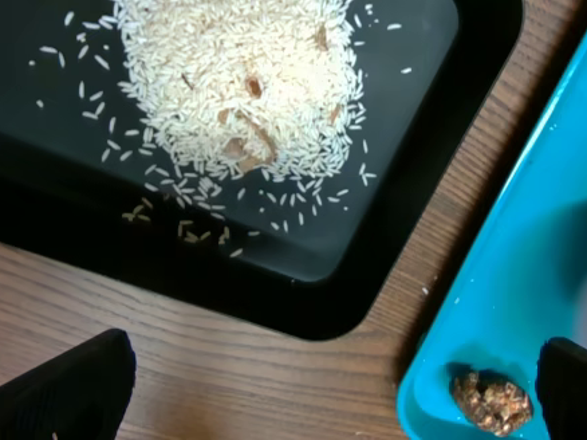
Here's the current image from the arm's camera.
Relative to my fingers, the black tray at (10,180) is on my left.
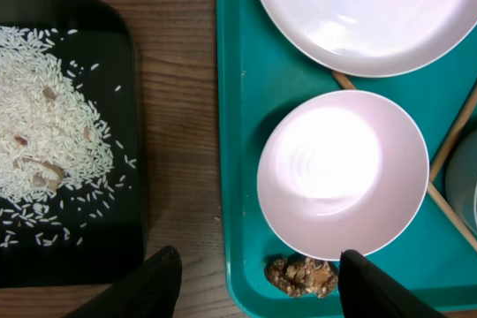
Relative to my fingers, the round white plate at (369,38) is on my right.
